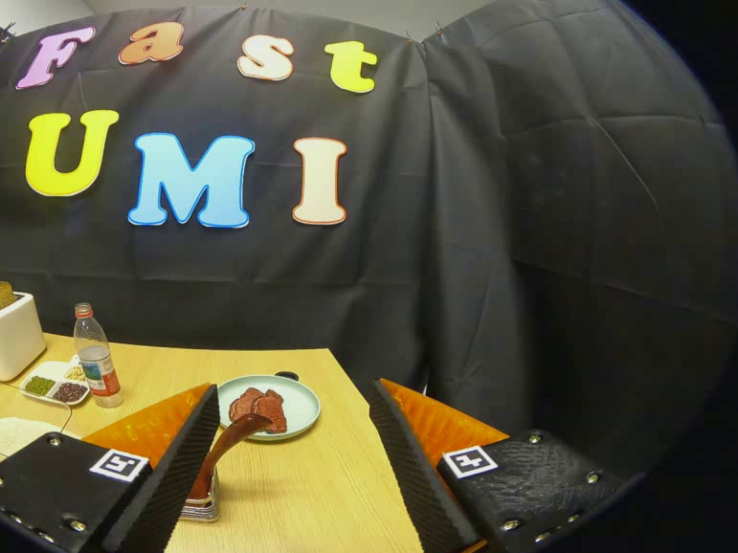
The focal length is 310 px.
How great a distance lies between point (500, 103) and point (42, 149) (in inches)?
54.22

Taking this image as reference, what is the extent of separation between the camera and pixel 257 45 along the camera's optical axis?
0.712 meters

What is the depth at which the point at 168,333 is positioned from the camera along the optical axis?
28.93 inches

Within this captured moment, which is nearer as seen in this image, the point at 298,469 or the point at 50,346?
the point at 298,469

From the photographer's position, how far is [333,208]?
0.894 metres

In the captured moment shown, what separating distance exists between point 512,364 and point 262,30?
142.0 cm

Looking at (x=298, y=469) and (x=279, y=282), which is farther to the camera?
(x=279, y=282)

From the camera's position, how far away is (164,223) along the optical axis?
2.257 feet

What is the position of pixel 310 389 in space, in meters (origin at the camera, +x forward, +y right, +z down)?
(0.542, -0.099, 0.245)

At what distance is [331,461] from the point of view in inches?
15.21

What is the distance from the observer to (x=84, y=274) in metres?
0.595

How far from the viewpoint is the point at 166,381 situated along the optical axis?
1.627 feet

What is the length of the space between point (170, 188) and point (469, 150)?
0.876 m

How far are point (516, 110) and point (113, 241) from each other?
1.204m

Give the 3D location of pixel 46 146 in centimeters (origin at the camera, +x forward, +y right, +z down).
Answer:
(43.2, -90.4, -42.9)

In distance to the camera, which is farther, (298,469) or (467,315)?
(467,315)

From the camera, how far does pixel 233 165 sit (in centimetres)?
75.0

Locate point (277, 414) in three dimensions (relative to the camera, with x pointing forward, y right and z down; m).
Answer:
(0.458, -0.140, 0.269)

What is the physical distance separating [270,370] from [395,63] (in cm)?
124.4

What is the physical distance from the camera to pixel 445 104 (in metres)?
0.892

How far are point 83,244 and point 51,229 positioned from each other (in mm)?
135
